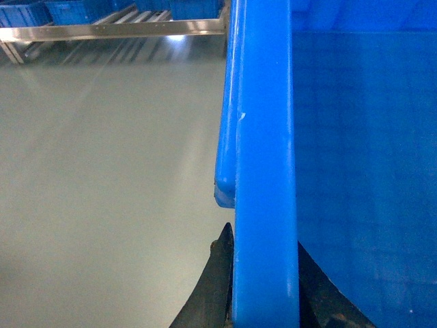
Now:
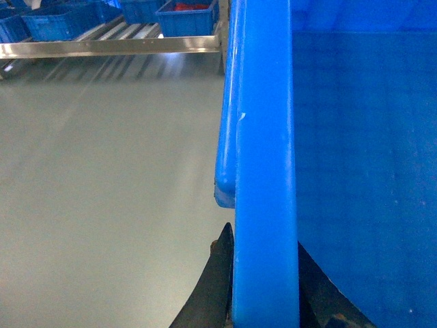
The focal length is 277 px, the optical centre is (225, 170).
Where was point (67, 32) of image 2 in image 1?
[85, 17]
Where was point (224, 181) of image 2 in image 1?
moved
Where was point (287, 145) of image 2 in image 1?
moved
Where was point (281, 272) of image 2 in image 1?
on the gripper
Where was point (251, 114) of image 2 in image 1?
moved
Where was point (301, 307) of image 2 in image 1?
on the gripper
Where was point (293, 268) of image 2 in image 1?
on the gripper
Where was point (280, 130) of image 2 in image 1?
moved
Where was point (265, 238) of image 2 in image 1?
moved
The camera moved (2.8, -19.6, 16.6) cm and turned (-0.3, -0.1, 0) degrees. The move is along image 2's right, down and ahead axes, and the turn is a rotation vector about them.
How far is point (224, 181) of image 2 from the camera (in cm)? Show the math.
Same point in image 1: it moved, so can't triangulate
Depth ≈ 7.9 cm
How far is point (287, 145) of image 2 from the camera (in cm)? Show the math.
Same point in image 1: it moved, so can't triangulate
Depth ≈ 7.0 cm
